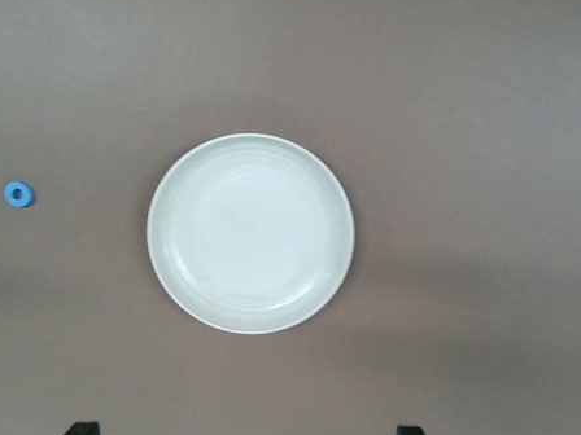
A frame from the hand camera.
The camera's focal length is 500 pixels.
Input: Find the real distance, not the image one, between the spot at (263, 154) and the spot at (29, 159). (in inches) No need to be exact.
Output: My estimate is 9 in.
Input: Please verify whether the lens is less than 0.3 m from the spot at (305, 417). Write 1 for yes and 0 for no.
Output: 0
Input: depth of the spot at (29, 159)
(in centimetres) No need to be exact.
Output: Around 50 cm.
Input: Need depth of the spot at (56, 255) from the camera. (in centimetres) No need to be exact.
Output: It's 51 cm away.
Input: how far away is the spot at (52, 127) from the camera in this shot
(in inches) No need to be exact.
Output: 19 in.
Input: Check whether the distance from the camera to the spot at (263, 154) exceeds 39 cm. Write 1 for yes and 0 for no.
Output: 1
